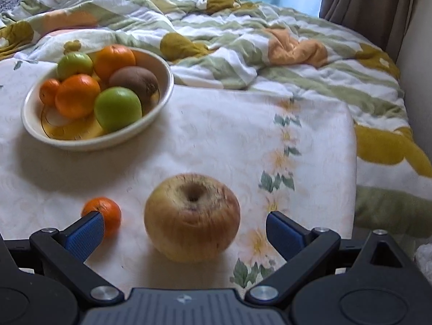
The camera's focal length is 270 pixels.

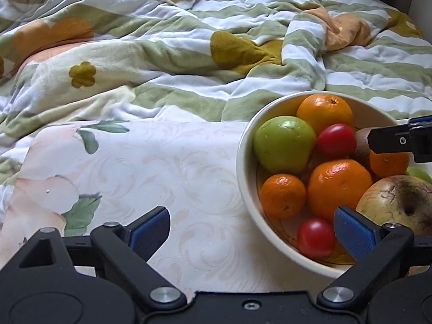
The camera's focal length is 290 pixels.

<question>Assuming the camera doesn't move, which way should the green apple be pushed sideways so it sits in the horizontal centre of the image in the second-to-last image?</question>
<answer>Right.</answer>
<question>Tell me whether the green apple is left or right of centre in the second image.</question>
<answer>Right.</answer>
